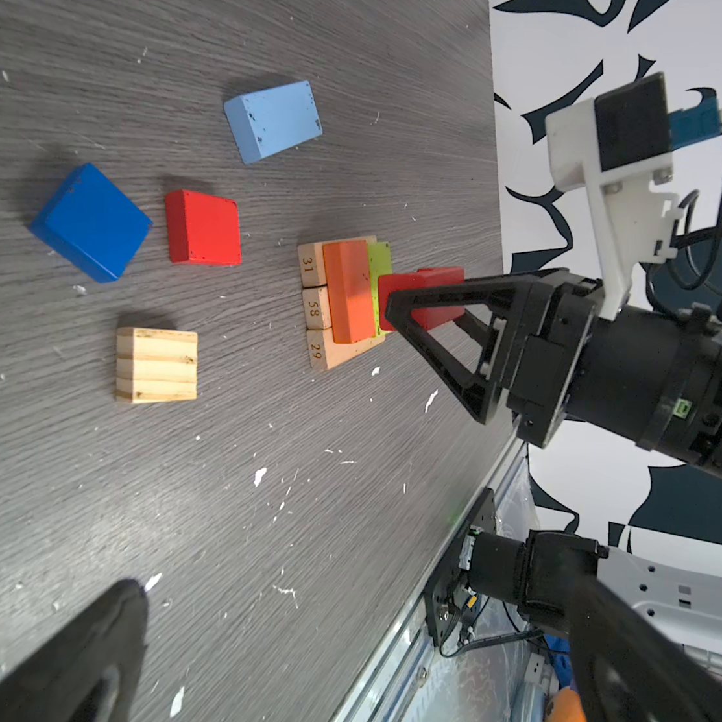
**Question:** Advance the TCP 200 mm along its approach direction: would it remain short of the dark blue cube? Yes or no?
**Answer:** no

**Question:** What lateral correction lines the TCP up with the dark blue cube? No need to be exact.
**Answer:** left: 94 mm

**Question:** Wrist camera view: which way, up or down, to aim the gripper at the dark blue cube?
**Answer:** up

